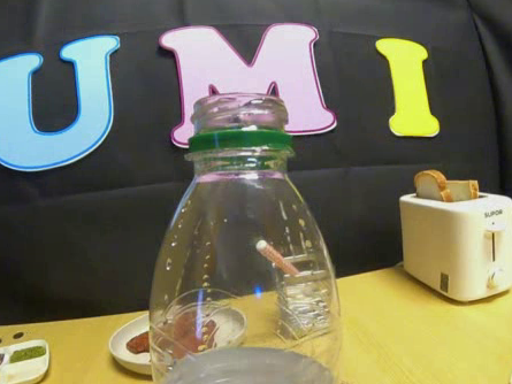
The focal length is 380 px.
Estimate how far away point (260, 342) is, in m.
0.098
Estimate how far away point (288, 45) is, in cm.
69.7
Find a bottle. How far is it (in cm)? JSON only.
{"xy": [244, 296], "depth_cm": 9.8}
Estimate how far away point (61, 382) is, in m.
0.394
